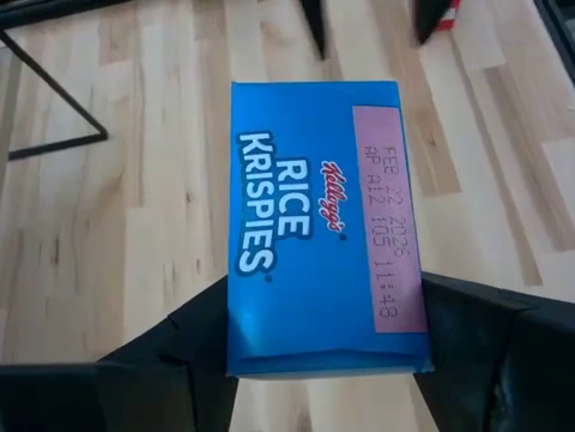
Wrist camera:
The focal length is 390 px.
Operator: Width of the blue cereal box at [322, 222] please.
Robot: 42mm
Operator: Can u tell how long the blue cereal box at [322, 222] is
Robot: 71mm
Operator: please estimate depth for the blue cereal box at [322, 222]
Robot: 87mm
